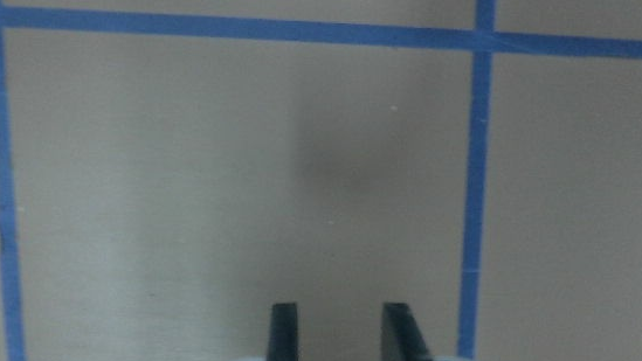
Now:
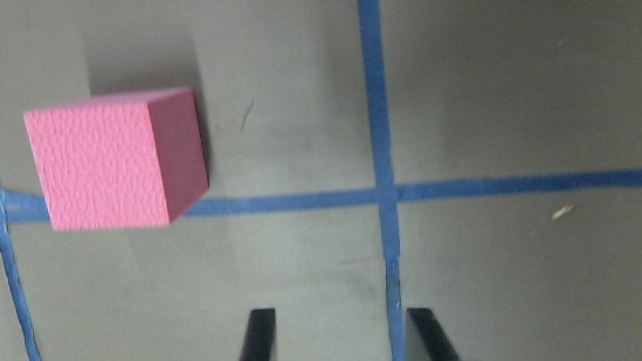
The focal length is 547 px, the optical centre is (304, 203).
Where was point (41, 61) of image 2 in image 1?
out of view
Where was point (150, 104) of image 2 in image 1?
out of view
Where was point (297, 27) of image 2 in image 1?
out of view
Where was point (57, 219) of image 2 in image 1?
out of view
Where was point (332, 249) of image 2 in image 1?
out of view
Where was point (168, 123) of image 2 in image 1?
out of view
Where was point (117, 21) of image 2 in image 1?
out of view
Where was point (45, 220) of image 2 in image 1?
out of view
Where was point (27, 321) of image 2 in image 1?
out of view
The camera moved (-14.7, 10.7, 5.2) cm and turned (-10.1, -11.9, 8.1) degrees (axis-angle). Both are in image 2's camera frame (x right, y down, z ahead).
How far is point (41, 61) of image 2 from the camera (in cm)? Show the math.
Same point in image 1: out of view, so can't triangulate
Depth ≈ 29.9 cm
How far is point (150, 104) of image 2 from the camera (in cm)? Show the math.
Same point in image 1: out of view, so can't triangulate
Depth ≈ 24.0 cm
